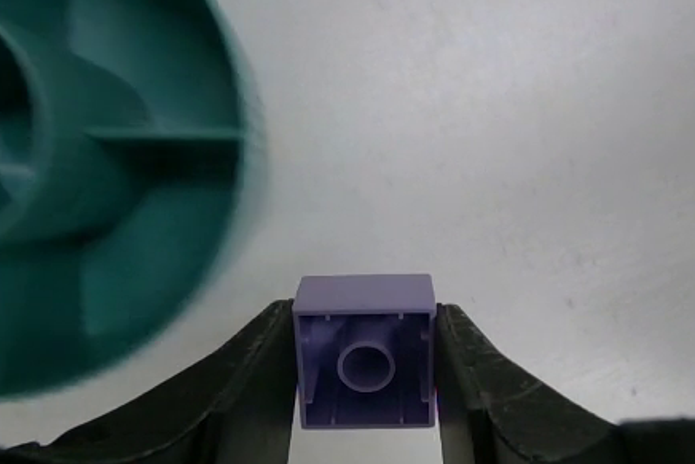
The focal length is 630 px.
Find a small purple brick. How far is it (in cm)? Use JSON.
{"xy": [364, 327], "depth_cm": 14.3}
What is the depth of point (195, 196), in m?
0.248
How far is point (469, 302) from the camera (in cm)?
27.5
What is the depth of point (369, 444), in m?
0.278
